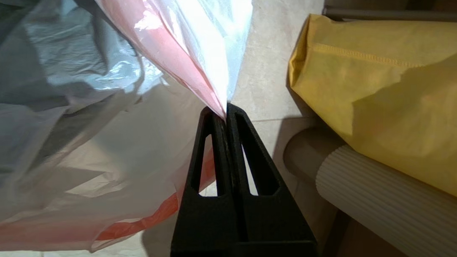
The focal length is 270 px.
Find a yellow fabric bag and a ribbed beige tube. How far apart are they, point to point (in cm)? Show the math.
Yellow fabric bag: pixel (386, 87), depth ~ 43.9 cm
Ribbed beige tube: pixel (386, 201), depth ~ 46.7 cm
Gap in the image plane ~ 19.6 cm
Depth gap = 46.7 - 43.9 = 2.8 cm
Total distance = sqrt(gap in the image plane**2 + depth gap**2) = sqrt(19.6**2 + 2.8**2) = 19.8 cm
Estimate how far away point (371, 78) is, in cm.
45.0
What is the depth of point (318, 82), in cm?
51.7
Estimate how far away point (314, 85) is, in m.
0.525
